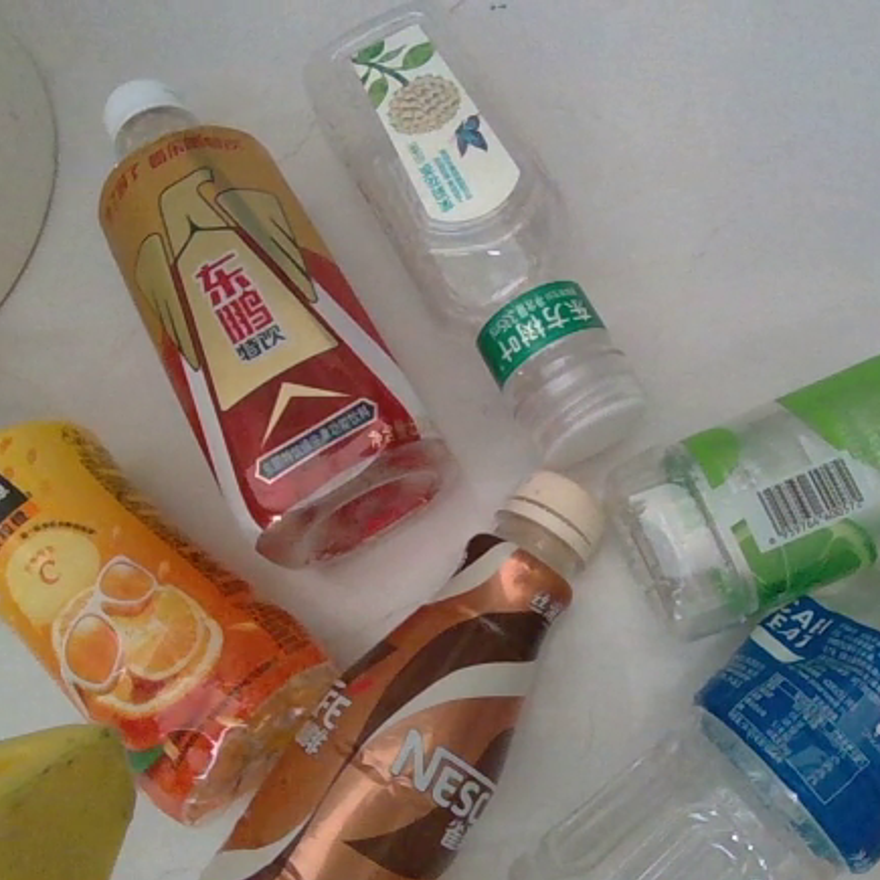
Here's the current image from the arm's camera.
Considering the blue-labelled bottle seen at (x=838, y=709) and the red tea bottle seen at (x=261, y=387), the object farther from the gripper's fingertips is the red tea bottle.
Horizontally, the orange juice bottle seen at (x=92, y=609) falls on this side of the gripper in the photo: left
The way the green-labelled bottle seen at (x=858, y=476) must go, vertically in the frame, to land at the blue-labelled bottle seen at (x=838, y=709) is down.
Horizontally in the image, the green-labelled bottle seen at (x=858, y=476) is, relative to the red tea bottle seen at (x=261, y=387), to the right.
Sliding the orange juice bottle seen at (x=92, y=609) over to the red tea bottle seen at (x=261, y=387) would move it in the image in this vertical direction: up.
